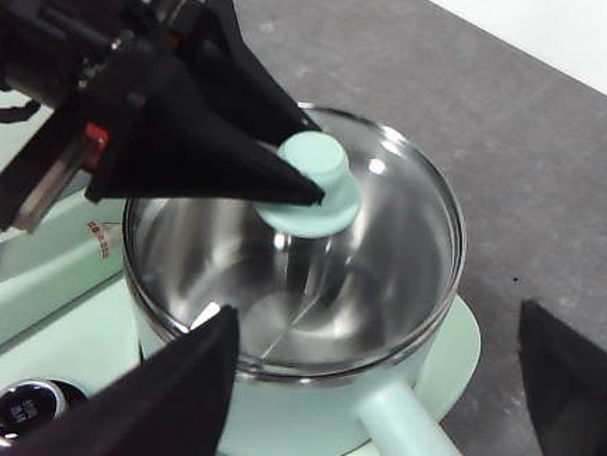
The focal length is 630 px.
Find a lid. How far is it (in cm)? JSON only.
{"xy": [193, 244], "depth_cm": 32.9}
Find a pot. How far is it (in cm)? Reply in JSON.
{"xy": [325, 375], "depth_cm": 24.9}
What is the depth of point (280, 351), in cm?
33.2
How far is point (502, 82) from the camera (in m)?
0.679
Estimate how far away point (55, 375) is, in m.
0.319
